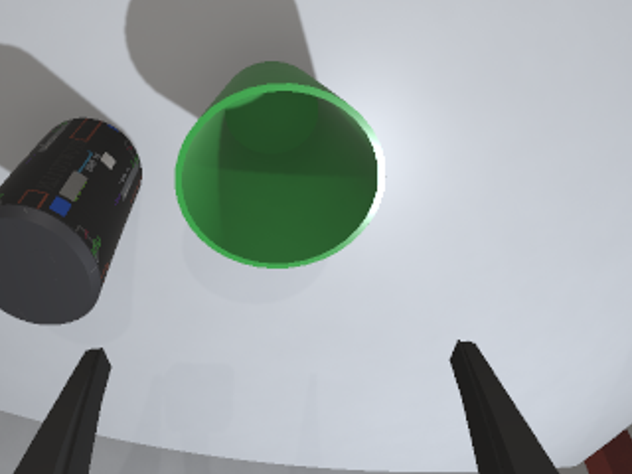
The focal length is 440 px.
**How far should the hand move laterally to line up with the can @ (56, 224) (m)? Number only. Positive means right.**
-0.093

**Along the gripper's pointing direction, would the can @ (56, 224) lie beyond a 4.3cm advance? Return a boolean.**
true

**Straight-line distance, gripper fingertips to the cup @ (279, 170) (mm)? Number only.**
166

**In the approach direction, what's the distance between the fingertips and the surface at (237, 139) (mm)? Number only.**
180

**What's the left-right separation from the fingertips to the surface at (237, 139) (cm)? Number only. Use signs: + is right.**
-2.3

